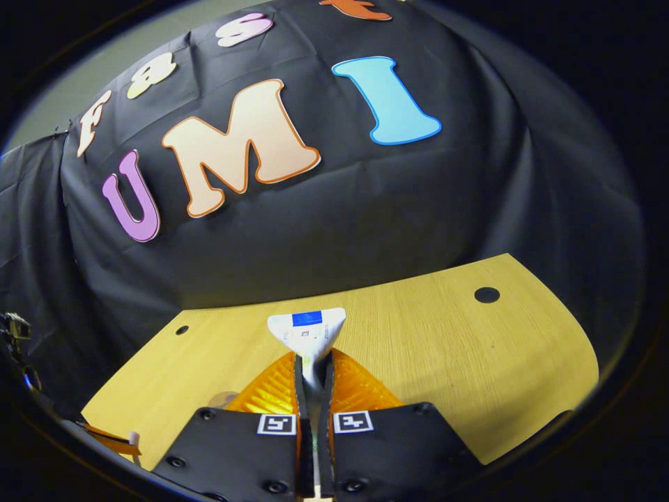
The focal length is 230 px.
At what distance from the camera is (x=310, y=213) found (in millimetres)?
499

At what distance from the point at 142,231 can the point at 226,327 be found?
43.8cm

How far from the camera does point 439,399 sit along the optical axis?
0.208 metres

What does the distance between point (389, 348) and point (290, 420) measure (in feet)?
1.048

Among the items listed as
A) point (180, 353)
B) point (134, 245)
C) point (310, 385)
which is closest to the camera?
point (310, 385)

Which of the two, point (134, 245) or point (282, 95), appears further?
point (134, 245)

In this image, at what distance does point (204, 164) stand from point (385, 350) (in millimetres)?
607

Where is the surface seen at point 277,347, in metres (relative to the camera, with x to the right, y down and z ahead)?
(-0.113, 0.226, 0.411)

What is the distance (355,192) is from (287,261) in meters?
0.254

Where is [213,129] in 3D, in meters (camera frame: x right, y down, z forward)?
(-0.287, -0.347, 0.415)

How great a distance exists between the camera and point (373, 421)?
5.8cm

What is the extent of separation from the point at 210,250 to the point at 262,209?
21.0 cm

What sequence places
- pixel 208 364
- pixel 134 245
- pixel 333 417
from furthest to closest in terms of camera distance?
pixel 134 245 > pixel 208 364 > pixel 333 417

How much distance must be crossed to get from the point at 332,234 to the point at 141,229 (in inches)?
23.38

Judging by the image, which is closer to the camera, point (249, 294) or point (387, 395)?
point (387, 395)

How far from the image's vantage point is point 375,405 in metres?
0.075

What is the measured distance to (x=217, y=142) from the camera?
0.430m

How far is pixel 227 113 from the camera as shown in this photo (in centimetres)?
40.3

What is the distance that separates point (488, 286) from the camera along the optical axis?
38.5 cm

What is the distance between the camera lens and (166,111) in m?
0.373

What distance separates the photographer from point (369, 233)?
508 mm

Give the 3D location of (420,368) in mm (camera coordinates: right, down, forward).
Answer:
(134, 196, 275)

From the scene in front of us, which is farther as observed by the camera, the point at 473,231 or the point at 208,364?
the point at 473,231
